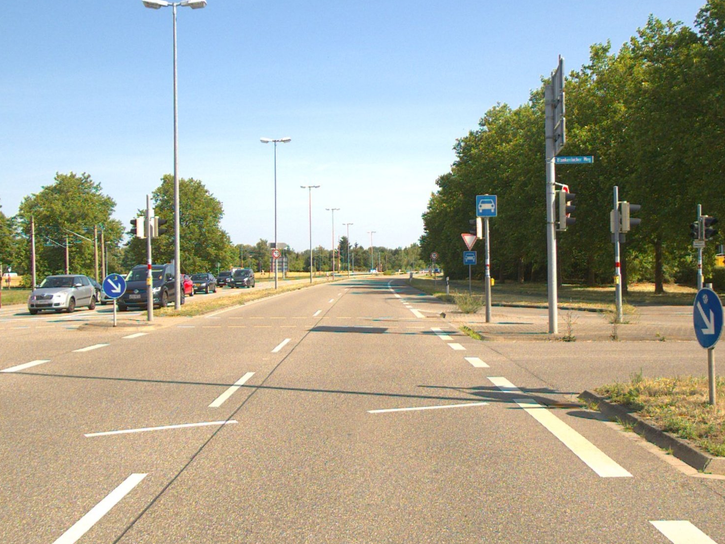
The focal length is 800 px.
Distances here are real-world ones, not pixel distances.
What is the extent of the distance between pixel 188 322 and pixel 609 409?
55.2ft

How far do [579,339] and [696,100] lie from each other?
2119 centimetres

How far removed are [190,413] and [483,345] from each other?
8.83m

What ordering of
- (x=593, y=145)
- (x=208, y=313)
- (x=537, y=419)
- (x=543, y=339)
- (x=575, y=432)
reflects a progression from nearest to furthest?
(x=575, y=432) → (x=537, y=419) → (x=543, y=339) → (x=208, y=313) → (x=593, y=145)

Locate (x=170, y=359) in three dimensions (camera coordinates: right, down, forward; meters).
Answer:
(-3.28, 1.42, 13.74)

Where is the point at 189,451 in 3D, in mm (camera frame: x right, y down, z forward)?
(-1478, 1456, 6879)

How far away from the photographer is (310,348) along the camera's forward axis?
1555 centimetres

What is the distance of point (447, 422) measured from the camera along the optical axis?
8.00 metres

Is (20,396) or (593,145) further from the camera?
(593,145)

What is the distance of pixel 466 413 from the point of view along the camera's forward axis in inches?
337

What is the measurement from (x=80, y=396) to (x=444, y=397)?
4362mm

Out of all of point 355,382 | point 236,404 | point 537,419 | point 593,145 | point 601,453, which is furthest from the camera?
point 593,145

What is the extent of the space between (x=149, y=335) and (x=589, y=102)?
36.3 m

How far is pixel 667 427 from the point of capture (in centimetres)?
725

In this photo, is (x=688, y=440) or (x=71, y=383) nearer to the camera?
(x=688, y=440)

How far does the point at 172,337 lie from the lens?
1838 centimetres

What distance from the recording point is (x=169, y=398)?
9600 millimetres

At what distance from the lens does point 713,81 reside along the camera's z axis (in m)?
33.6

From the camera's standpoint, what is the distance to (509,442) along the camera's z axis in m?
7.01

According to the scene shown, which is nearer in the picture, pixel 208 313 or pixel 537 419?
pixel 537 419

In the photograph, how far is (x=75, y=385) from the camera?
1082cm

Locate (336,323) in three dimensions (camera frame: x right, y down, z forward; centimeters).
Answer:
(-74, 142, 2320)

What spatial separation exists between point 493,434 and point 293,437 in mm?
1861
